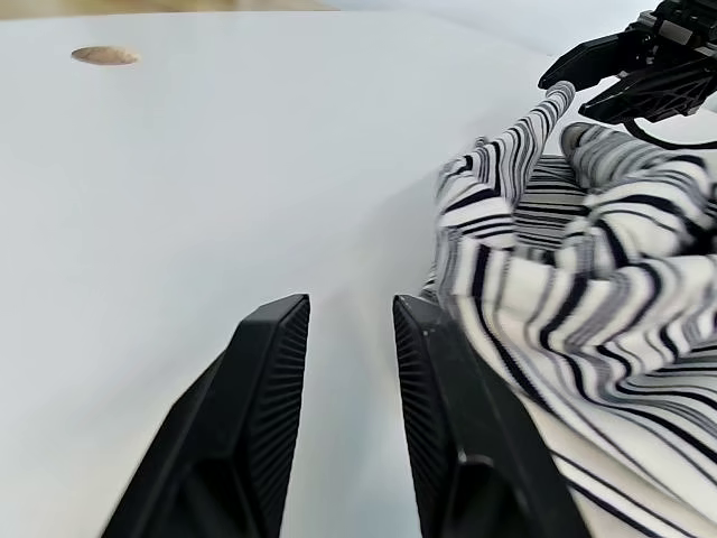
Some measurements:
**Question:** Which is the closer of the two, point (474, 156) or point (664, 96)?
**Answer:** point (474, 156)

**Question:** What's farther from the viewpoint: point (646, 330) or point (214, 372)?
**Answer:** point (646, 330)

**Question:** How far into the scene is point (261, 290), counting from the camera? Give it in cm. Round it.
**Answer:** 13 centimetres

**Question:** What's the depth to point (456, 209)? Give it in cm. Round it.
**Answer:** 13 centimetres

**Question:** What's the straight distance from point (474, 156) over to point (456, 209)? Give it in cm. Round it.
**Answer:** 6 centimetres

